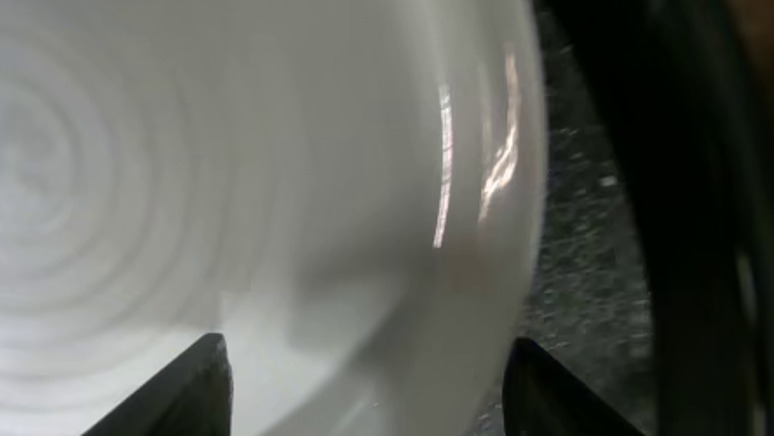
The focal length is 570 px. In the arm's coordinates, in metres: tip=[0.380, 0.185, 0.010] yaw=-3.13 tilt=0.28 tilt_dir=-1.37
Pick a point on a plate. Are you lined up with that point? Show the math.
Plate: pixel (67, 143)
Where the gripper would land: (360, 333)
Error right in the picture ≈ -0.056 m
Error up in the picture ≈ 0.035 m
Picture right, in the arm's axes = (cos(yaw), sin(yaw)) = (cos(-3.13), sin(-3.13)) = (-1.000, -0.012)
Picture up, in the arm's axes = (-sin(yaw), cos(yaw)) = (0.012, -1.000)
Move = error right × picture right + error up × picture up = -0.056 × (-1.000, -0.012) + 0.035 × (0.012, -1.000) = (0.056, -0.034) m
Goal = tip + move = (0.380, 0.185) + (0.056, -0.034) = (0.436, 0.151) m
Length of the move = √(0.056² + (-0.034)²) = 0.066 m
Lined up (within 0.02 m)? 0.066 ≥ 0.02, so no
